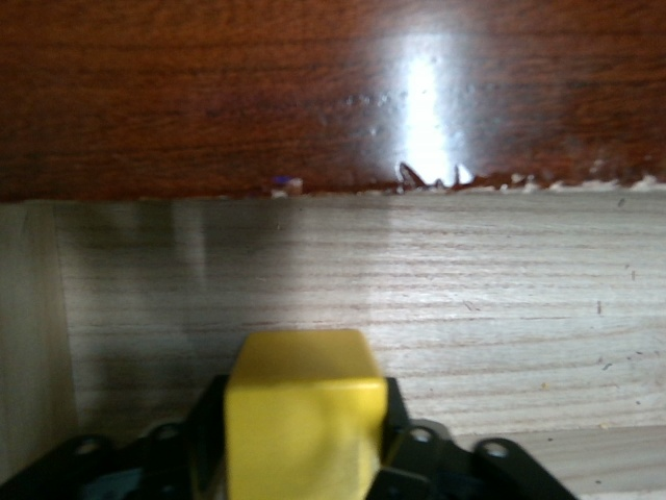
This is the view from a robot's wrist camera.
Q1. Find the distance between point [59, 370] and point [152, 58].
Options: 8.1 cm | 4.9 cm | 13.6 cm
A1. 13.6 cm

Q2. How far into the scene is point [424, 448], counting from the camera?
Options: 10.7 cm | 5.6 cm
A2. 10.7 cm

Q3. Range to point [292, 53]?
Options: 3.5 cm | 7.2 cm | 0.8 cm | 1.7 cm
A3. 7.2 cm

